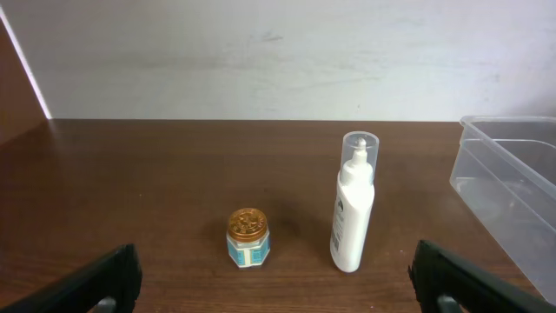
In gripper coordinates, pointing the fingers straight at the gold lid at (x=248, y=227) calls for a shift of 3.0 centimeters left and 10.9 centimeters down.
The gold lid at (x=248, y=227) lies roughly 18.4 centimeters from the fingertips.
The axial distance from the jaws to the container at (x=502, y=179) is 19.9 centimeters.
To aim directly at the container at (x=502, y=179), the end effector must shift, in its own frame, down.
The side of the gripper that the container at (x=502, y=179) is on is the right.
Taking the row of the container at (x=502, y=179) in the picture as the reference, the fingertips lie below it.
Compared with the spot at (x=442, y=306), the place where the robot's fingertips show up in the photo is higher.
